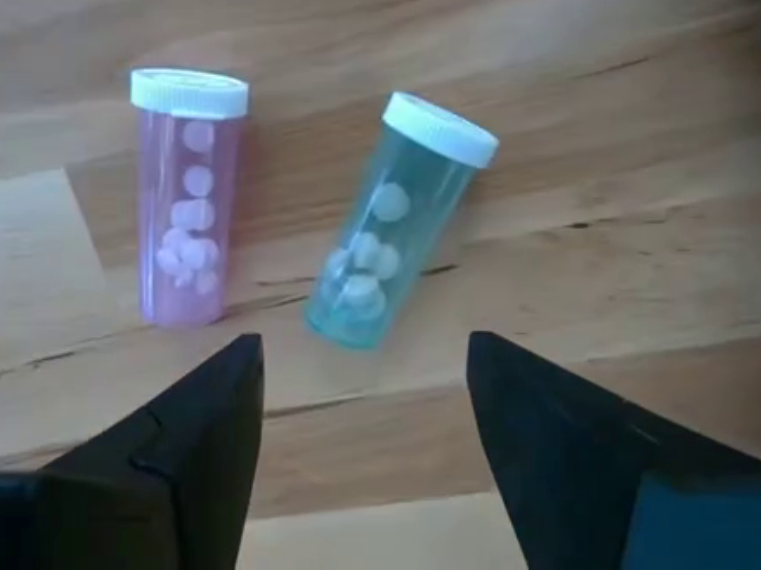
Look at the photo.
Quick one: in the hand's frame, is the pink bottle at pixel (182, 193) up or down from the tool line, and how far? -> 22 mm up
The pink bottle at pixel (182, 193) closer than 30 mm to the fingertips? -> nope
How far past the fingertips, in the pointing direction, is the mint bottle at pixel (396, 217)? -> approximately 40 mm
